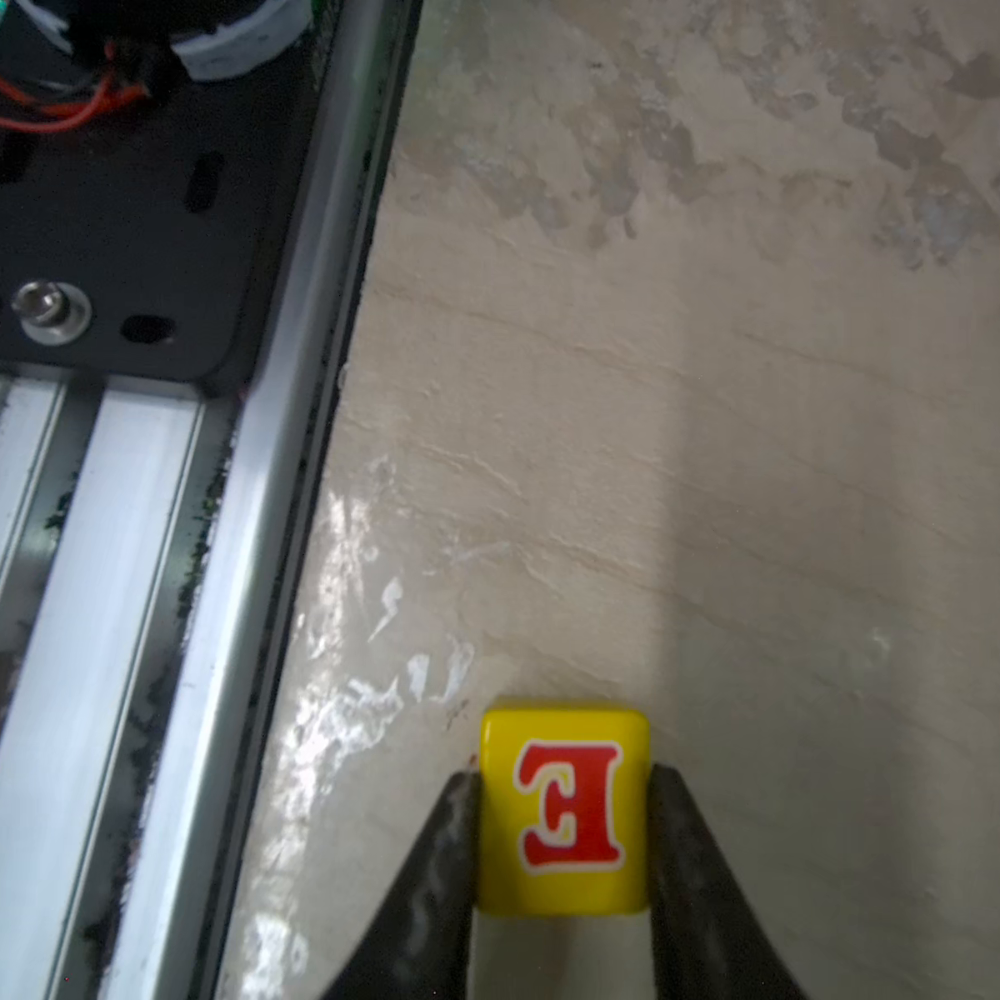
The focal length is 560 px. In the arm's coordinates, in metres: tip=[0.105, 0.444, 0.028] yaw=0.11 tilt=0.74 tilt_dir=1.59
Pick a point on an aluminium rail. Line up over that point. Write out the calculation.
Aluminium rail: pixel (117, 607)
Where the gripper would land: (556, 814)
Gap right in the image ≈ -0.088 m
Gap up in the image ≈ 0.033 m
Image right, in the arm's axes = (cos(yaw), sin(yaw)) = (cos(0.11), sin(0.11)) = (0.994, 0.110)
Image up, in the arm's axes = (-sin(yaw), cos(yaw)) = (-0.110, 0.994)
Move = gap right · image right + gap up · image up = -0.088 · (0.994, 0.110) + 0.033 · (-0.110, 0.994) = (-0.091, 0.023) m
Target = tip + move = (0.105, 0.444) + (-0.091, 0.023) = (0.014, 0.467) m
Distance to move = √((-0.091)² + 0.023²) = 0.094 m
Already lined up (within 0.02 m)? 0.094 ≥ 0.02, so no
